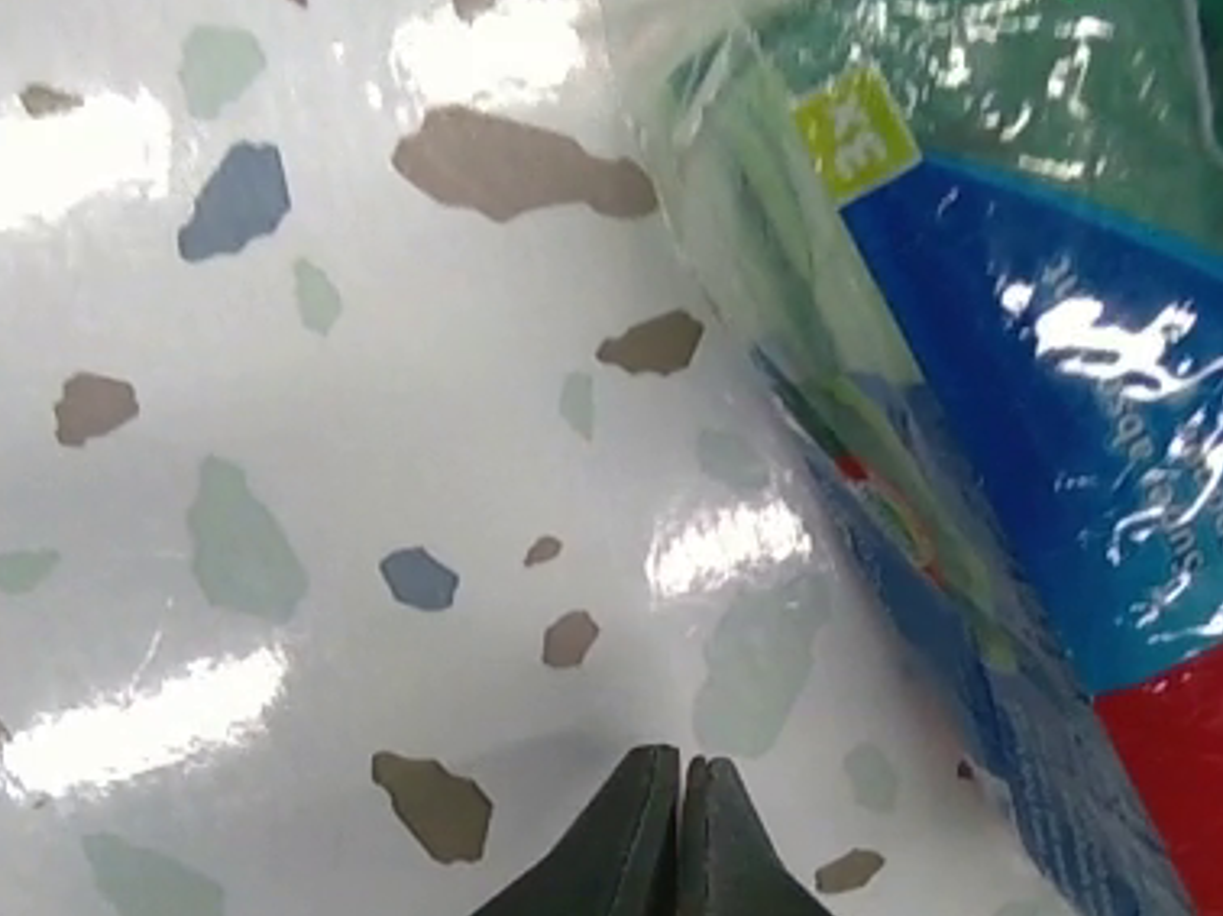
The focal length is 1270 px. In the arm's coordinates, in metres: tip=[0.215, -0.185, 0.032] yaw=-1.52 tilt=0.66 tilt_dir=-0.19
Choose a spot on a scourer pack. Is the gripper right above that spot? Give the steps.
Scourer pack: pixel (1172, 179)
Spot straight below the gripper: (657, 719)
Gap right in the image ≈ 0.033 m
Gap up in the image ≈ 0.064 m
Image right, in the arm's axes = (cos(yaw), sin(yaw)) = (cos(-1.52), sin(-1.52)) = (0.051, -0.999)
Image up, in the arm's axes = (-sin(yaw), cos(yaw)) = (0.999, 0.051)
Move = gap right × image right + gap up × image up = 0.033 × (0.051, -0.999) + 0.064 × (0.999, 0.051) = (0.066, -0.030) m
Goal = tip + move = (0.215, -0.185) + (0.066, -0.030) = (0.281, -0.215) m
Length of the move = √(0.066² + (-0.030)²) = 0.072 m
Lined up (within 0.02 m)? 0.072 ≥ 0.02, so no
